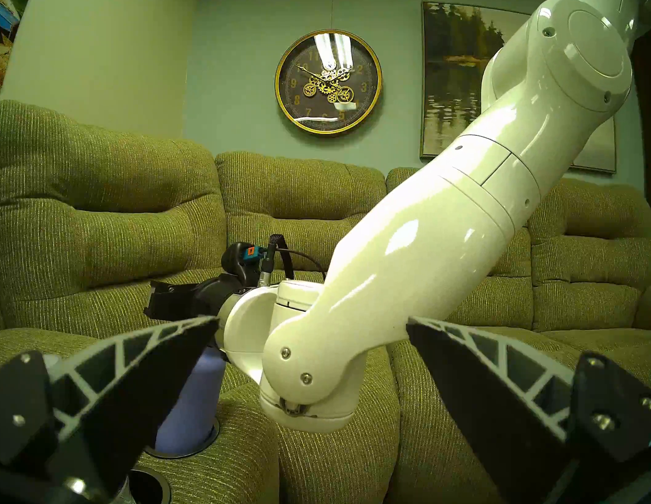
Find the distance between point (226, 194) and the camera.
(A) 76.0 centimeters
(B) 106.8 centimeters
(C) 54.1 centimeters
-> (B) 106.8 centimeters
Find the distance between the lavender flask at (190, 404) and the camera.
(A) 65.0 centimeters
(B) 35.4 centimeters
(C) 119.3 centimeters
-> (B) 35.4 centimeters
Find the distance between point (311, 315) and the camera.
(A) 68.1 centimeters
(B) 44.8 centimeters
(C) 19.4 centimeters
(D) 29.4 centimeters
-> (C) 19.4 centimeters
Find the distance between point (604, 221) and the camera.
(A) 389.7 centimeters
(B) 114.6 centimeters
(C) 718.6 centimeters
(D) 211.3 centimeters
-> (B) 114.6 centimeters
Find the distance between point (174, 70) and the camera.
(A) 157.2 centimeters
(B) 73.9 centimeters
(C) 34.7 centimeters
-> (A) 157.2 centimeters
